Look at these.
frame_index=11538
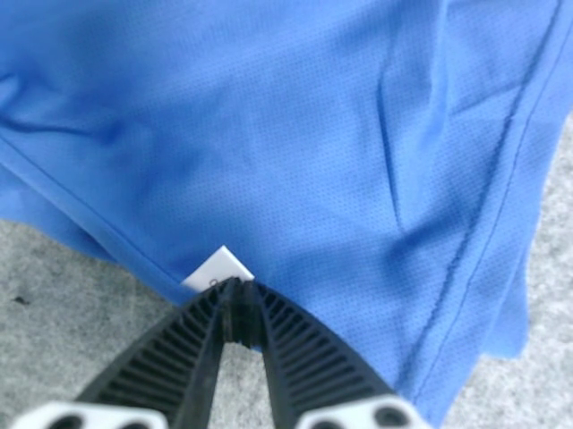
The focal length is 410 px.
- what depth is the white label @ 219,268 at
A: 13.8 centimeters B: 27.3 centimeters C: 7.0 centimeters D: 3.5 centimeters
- A
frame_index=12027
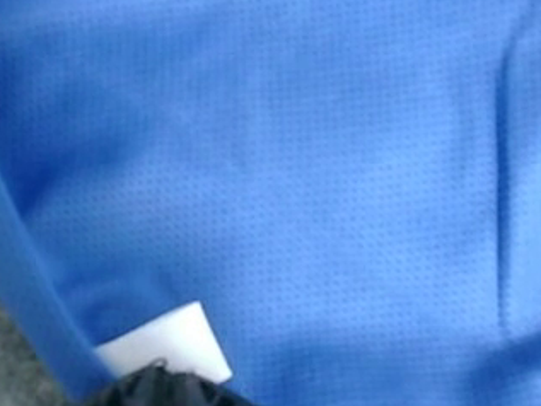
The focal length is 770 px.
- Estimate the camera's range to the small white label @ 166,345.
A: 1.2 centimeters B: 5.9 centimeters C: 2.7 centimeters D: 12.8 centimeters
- D
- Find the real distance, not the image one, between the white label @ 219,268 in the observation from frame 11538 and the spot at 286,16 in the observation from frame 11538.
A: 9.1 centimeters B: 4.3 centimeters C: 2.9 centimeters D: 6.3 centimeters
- A
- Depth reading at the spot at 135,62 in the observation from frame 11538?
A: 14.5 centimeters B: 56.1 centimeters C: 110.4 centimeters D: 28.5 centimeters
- A
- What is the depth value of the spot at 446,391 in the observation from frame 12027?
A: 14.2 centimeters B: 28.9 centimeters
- A
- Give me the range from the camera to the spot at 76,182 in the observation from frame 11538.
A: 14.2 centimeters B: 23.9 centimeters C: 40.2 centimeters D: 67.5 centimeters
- A
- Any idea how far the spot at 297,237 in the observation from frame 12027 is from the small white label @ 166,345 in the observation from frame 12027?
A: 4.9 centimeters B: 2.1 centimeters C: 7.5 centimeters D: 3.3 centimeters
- D
